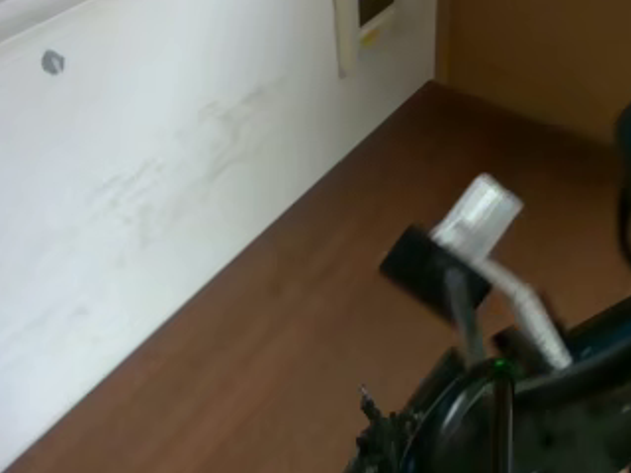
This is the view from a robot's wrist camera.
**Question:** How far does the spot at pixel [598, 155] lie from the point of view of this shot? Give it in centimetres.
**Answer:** 90.4 centimetres.

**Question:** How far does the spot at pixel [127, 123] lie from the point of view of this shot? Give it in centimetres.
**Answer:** 61.3 centimetres.

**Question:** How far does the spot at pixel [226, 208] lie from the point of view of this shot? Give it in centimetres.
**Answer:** 77.8 centimetres.

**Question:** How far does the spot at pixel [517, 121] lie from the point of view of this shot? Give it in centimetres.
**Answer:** 97.4 centimetres.

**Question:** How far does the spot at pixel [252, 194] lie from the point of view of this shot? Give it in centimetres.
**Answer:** 80.5 centimetres.

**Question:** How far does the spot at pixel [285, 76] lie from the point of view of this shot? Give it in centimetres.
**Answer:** 76.0 centimetres.

